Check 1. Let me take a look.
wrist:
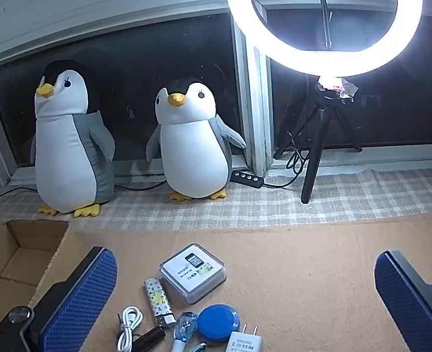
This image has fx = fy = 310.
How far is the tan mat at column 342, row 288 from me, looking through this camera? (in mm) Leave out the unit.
356
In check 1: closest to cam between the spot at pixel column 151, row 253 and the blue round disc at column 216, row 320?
blue round disc at column 216, row 320
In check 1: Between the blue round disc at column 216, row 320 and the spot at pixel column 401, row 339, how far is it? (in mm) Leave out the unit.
222
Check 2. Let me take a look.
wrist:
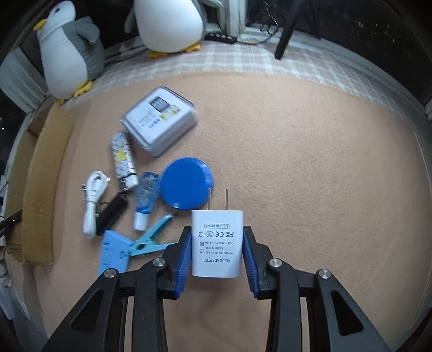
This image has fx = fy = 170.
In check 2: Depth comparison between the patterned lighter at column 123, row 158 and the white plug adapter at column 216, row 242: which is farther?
patterned lighter
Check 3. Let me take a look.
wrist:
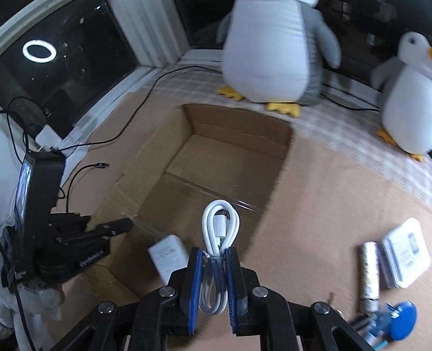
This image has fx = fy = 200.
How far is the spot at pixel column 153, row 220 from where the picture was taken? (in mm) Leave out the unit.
251
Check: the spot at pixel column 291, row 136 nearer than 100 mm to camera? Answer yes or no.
No.
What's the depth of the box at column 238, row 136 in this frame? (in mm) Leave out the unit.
276
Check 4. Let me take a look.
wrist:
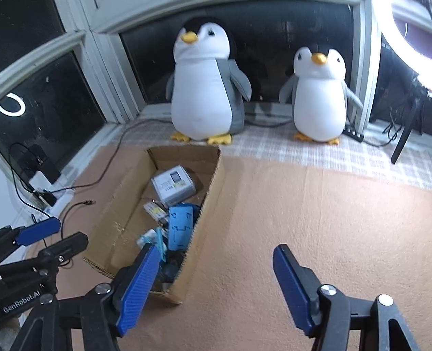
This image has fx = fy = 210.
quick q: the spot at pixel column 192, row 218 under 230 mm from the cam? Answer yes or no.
No.
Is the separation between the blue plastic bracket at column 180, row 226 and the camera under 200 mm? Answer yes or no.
No.
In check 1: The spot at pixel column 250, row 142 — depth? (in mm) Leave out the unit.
592
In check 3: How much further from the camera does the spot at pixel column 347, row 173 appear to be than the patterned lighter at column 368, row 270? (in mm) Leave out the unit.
80
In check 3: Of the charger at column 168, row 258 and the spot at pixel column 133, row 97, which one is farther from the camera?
spot at pixel column 133, row 97
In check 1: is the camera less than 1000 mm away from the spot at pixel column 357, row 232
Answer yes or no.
Yes.
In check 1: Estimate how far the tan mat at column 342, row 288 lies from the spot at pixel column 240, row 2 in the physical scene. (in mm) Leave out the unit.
407
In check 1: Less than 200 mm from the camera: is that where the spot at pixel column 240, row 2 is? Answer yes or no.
No.
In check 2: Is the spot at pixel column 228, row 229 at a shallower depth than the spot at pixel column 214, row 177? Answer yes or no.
Yes.
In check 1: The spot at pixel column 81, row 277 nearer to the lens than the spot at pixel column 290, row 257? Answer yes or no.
Yes.
